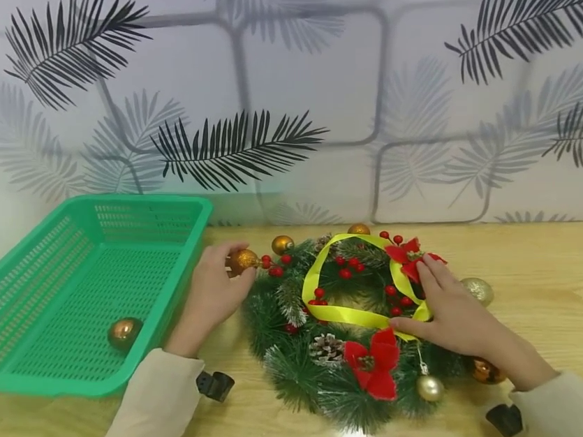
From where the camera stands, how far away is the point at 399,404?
1.286 feet

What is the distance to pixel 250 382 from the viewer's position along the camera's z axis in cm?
45.1

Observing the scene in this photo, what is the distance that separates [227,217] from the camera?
0.683 metres

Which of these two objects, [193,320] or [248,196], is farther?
[248,196]

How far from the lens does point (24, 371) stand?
0.467 m

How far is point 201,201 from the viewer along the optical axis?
0.596 meters

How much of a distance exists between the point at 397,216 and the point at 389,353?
31.6cm

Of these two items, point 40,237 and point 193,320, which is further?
point 40,237

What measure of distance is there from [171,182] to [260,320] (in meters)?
0.299

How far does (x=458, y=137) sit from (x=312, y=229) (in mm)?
296

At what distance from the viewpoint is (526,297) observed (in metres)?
0.540

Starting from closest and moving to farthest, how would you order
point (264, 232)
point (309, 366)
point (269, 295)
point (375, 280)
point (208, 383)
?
point (208, 383)
point (309, 366)
point (269, 295)
point (375, 280)
point (264, 232)

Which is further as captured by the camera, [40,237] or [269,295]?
[40,237]

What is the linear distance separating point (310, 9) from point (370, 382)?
0.477 m

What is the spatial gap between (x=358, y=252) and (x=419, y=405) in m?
0.210

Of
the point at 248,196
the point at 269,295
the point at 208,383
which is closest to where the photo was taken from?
the point at 208,383

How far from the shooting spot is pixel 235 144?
55.1 centimetres

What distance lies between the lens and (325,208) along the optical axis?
63.4cm

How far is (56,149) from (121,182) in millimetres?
117

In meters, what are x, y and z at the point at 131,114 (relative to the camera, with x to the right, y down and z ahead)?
(-0.238, -0.171, 0.528)

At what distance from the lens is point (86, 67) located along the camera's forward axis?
0.480 m

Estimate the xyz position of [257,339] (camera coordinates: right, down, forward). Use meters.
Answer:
(-0.044, 0.171, 0.465)

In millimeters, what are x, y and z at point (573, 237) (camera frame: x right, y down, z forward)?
(474, 36, 615)
